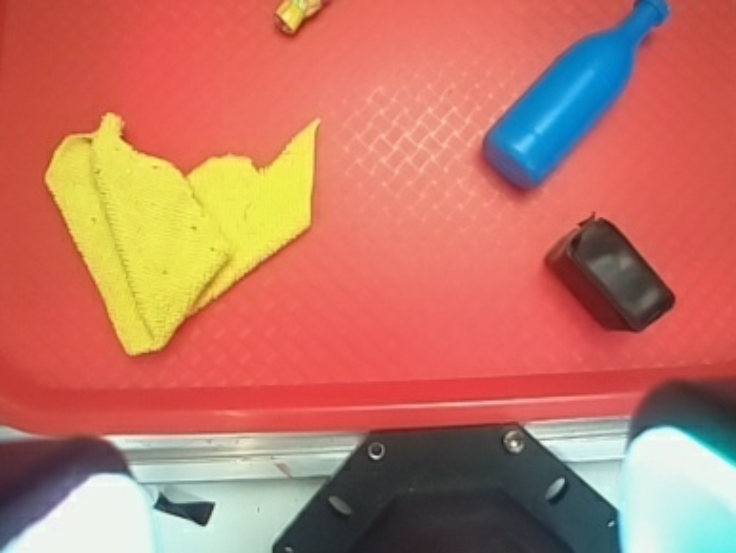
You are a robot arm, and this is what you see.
straight-line distance the red tray at [391, 393] to the spot at pixel [397, 349] (millimetres): 20
d(the spot at pixel [449, 246], the blue bottle at [571, 98]) (millimetres): 86
folded yellow cloth position in the image: [182, 222]
small black box position in the image: [613, 275]
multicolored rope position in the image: Not visible
depth to the spot at pixel [536, 245] (millimetres): 290
